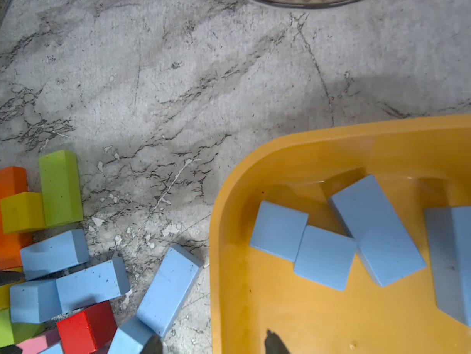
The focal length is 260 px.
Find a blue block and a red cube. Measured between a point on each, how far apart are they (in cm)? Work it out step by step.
Blue block: at (456, 226), depth ≈ 14.2 cm
Red cube: at (86, 329), depth ≈ 20.3 cm
Difference across the image ≈ 24.7 cm
Depth difference = 20.3 − 14.2 = 6.1 cm
Straight-line distance = √(difference across the image² + depth difference²) = √(24.7² + 6.1²) = 25.4 cm
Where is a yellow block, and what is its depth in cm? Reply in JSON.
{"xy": [21, 207], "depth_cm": 22.3}
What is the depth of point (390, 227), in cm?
16.0
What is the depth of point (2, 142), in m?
0.273
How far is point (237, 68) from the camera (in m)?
0.209
